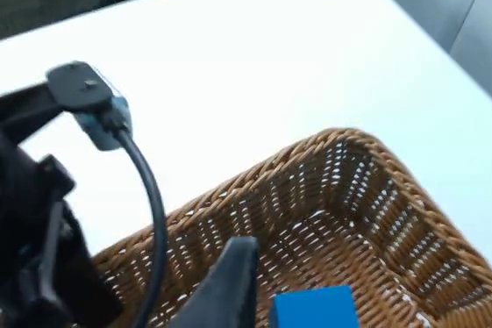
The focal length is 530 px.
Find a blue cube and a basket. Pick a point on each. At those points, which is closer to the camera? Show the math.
Blue cube: at (315, 311), depth ~ 32.0 cm
Basket: at (386, 197), depth ~ 46.3 cm
Depths: 32.0 < 46.3
Answer: blue cube
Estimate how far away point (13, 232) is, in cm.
25.1
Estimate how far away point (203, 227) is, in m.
0.416
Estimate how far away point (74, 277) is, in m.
0.298
